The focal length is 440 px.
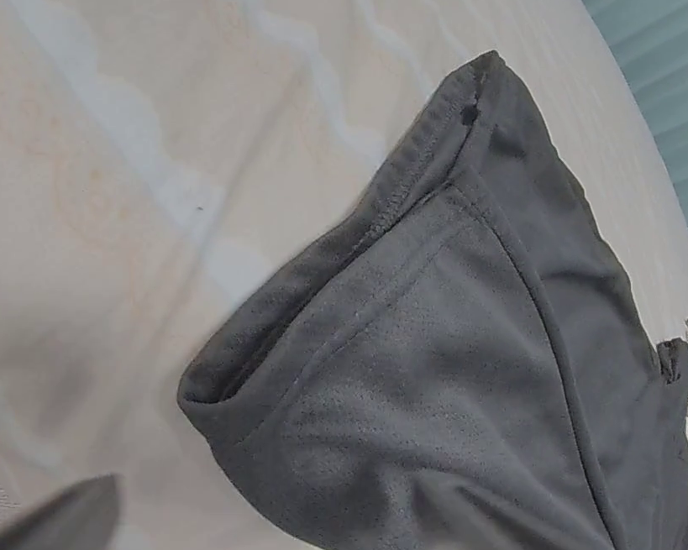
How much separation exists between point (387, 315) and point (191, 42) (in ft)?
0.349

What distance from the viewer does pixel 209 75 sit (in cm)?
11.9

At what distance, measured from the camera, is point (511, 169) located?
23.2cm

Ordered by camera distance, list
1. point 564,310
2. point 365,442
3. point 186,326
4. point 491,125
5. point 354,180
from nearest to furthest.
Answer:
1. point 186,326
2. point 365,442
3. point 354,180
4. point 491,125
5. point 564,310

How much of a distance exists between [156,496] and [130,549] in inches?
0.70

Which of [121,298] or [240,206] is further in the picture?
[240,206]

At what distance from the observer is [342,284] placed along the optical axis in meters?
0.128

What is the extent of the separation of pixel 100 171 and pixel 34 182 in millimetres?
16

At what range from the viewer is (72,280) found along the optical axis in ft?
0.281

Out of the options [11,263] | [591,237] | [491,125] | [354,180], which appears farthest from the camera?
[591,237]

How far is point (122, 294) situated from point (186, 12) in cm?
9.3

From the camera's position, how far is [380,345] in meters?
0.141

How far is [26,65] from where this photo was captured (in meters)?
0.083

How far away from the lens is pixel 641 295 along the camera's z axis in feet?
1.440

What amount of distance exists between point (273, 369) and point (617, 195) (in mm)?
504

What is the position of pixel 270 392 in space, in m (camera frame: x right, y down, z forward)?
(-0.018, 0.030, 0.108)

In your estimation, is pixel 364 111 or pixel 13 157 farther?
pixel 364 111

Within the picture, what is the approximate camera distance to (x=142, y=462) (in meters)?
0.091

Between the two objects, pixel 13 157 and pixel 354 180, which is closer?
pixel 13 157

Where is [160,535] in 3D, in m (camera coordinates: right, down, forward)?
(-0.043, 0.065, 0.091)

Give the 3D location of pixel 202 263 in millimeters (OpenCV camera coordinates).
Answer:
(-35, -3, 105)

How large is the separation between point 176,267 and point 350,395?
0.064m

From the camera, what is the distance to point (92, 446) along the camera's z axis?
8.5 cm
